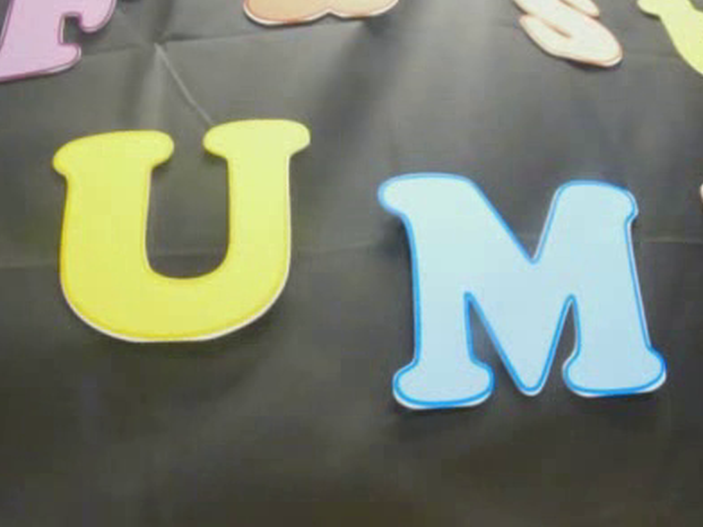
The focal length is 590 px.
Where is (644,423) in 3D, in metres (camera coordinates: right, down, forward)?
(0.468, 0.257, 0.782)

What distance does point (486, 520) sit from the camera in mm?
700

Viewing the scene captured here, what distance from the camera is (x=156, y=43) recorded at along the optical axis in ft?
2.728

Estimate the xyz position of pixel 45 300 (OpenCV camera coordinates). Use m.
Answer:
(-0.397, 0.044, 0.673)

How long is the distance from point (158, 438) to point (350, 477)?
0.253 m

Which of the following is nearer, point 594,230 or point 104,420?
point 104,420

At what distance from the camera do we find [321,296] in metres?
0.739

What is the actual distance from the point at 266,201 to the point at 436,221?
0.235 meters

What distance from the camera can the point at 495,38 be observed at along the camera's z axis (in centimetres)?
92.2

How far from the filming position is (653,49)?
1.007 meters

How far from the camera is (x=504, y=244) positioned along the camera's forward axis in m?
0.806

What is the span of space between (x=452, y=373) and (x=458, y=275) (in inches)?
5.96

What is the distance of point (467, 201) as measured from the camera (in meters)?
0.811

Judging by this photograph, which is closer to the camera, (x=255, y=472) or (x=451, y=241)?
(x=255, y=472)

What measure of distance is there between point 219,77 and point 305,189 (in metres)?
0.247

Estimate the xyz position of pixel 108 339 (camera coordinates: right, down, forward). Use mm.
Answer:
(-307, 105, 674)

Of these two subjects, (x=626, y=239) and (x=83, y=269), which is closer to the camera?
(x=83, y=269)

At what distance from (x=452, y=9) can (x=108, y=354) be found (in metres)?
0.857

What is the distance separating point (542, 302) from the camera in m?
0.795

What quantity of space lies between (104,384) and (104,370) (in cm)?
2.1

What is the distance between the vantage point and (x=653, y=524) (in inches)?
29.30
